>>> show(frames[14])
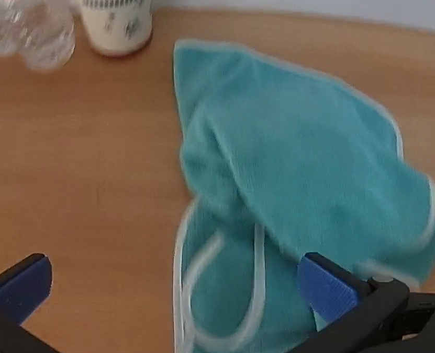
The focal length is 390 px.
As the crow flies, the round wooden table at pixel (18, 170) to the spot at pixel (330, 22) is 0.353 m.
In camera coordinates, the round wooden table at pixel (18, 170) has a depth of 0.315 m.
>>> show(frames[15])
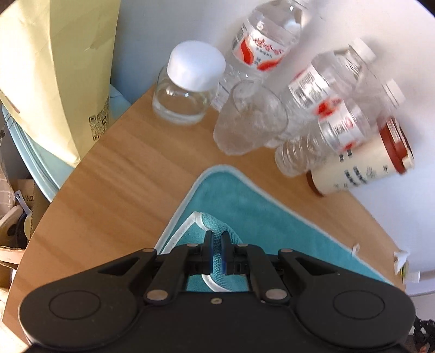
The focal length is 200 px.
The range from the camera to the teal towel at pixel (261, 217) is 0.272 m.
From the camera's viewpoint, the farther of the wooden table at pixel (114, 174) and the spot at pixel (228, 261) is the wooden table at pixel (114, 174).
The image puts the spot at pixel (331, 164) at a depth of 0.289 m.
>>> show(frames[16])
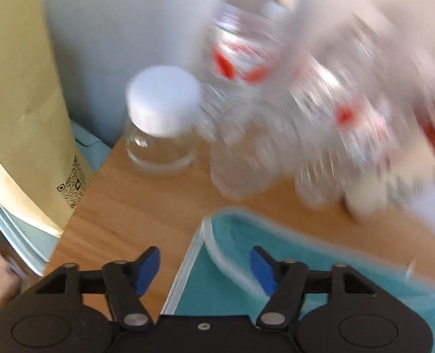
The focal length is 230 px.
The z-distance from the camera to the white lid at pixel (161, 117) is 0.180 m.
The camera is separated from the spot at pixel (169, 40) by 0.246 m.
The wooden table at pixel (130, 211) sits 0.230 m from the camera.
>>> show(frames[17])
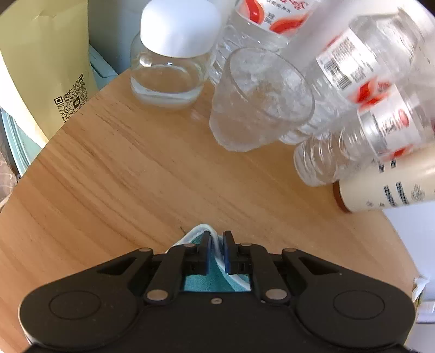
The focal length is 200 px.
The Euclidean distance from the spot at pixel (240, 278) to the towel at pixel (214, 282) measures 0.023 m.
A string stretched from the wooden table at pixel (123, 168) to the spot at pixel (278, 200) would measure 0.158 m.
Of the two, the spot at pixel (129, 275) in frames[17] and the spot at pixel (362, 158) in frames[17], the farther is the spot at pixel (362, 158) in frames[17].
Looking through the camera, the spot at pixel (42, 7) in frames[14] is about 0.291 m away.
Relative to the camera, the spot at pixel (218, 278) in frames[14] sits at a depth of 0.277 m.
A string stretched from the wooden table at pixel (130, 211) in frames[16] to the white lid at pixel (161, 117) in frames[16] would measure 0.107 m.
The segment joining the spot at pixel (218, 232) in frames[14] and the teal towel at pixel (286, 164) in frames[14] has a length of 0.075 m.
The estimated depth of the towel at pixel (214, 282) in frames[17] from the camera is 0.161 m.
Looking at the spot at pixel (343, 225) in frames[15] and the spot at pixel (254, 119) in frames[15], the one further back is the spot at pixel (343, 225) in frames[15].
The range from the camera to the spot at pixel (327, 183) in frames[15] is 0.306 m.
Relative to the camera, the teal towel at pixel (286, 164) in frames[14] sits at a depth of 0.258 m.
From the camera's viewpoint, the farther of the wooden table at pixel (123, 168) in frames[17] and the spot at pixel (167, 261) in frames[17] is the wooden table at pixel (123, 168) in frames[17].
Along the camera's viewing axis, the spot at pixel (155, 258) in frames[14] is 0.296 m out.
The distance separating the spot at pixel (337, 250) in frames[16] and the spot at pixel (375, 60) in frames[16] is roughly 0.220 m.
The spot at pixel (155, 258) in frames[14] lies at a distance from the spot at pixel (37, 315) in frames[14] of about 0.105 m.
